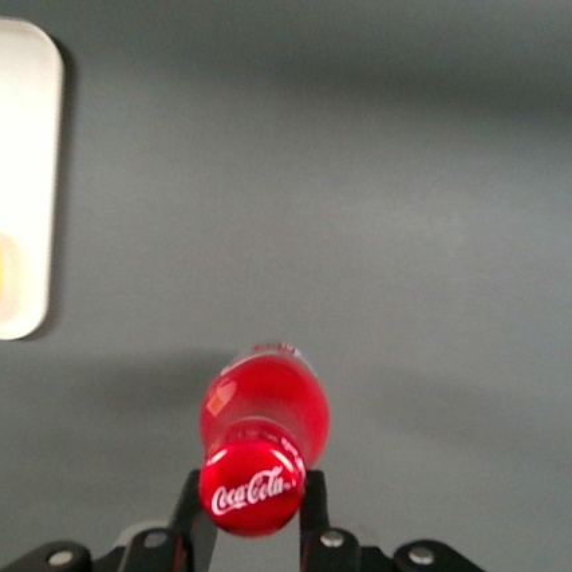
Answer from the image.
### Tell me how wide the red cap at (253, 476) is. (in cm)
2.6 cm.

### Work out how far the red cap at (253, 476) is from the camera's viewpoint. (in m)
0.128 m.

